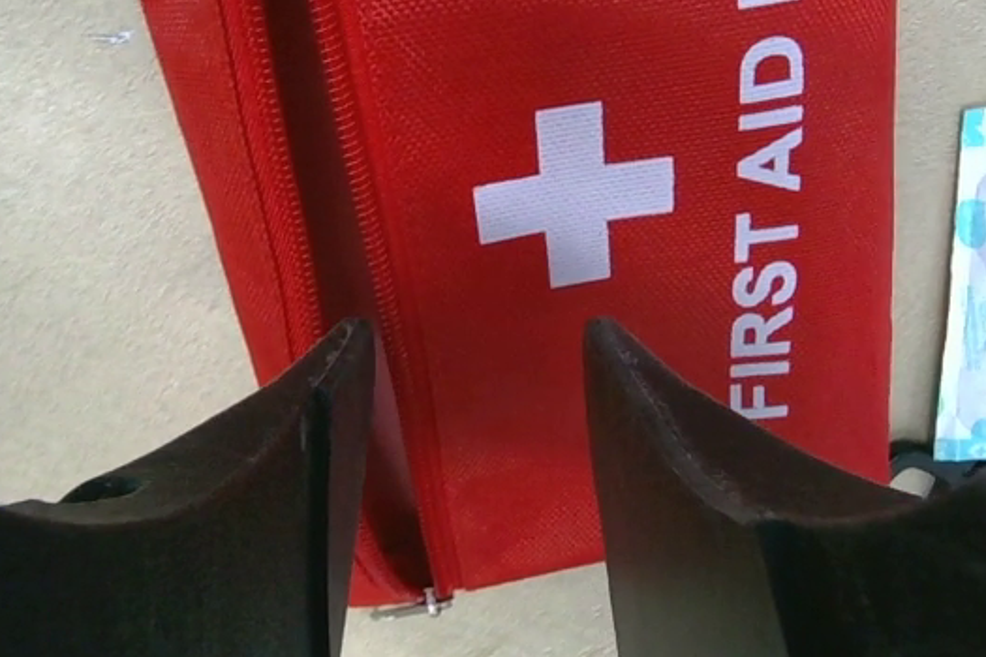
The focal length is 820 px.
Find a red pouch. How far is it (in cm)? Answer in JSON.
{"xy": [519, 0], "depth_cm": 12.9}
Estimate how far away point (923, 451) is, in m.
0.204
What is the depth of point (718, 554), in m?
0.067
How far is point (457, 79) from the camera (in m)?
0.133
